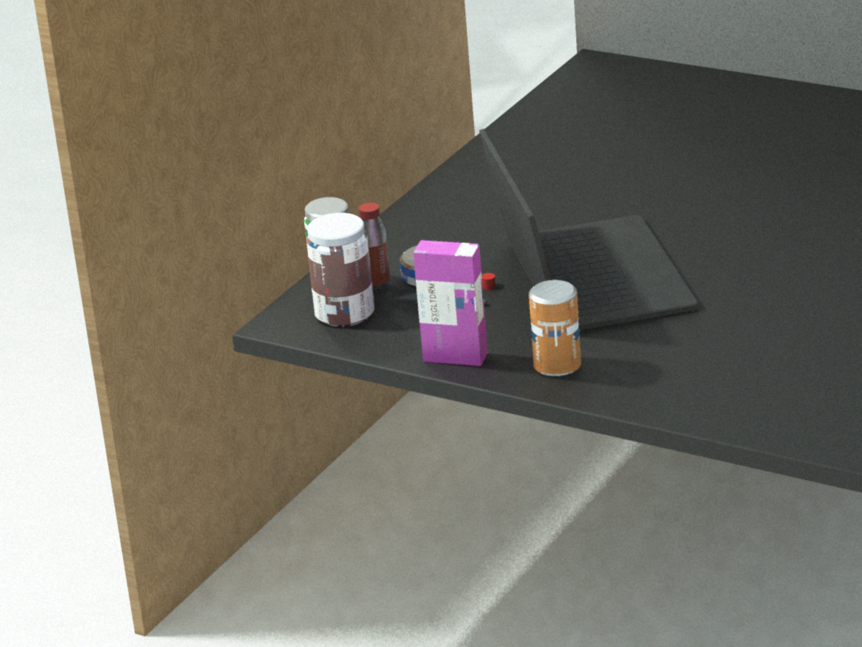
1. What is the distance between the cap near (488,281) and the laptop near (593,259), measured point to point?
Close to 17 centimeters.
2. What is the distance between the spot at (207,402) and the can near (554,328), measured point to point?
Roughly 85 centimeters.
3. From this vantage point, how far off is the can near (554,328)?
Looks like 367 centimeters.
4. I'd like to know the distance between the jar near (340,269) and the spot at (385,203).
Around 88 centimeters.
5. Which would the camera see as farther away: the cap near (488,281) or the spot at (613,494)?
The spot at (613,494).
6. Which has the larger distance to the camera, the spot at (19,294) or the spot at (644,296)?
I'd go with the spot at (19,294).
7. How much distance separates the camera from the laptop near (593,259)?
Maybe 399 centimeters.
